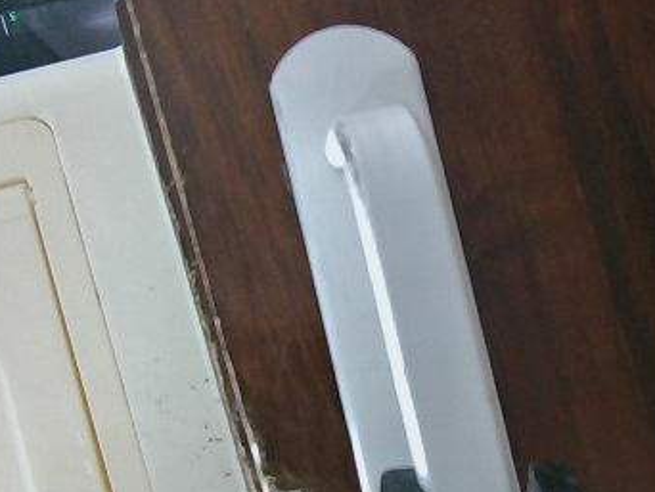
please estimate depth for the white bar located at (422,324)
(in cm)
It's roughly 14.3 cm from the lens.
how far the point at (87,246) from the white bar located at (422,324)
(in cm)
About 17.1 cm, straight-line.
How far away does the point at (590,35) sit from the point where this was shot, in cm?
I'd say 29.9 cm.
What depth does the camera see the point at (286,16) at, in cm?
About 18.5 cm from the camera.
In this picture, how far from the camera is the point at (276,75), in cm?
Depth: 17.4 cm.
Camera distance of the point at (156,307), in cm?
That's 28.5 cm.
